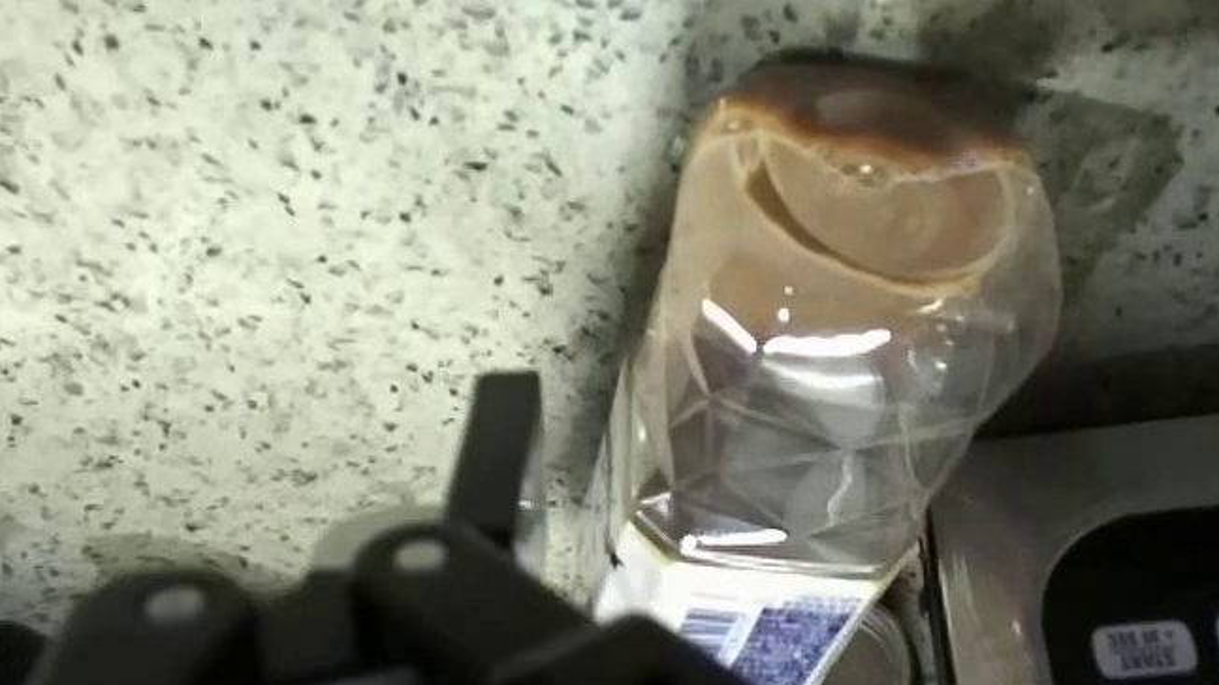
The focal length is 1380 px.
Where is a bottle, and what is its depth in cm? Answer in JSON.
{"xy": [856, 302], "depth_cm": 20.7}
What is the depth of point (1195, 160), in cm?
26.1
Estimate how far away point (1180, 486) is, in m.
0.267
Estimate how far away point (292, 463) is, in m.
0.335
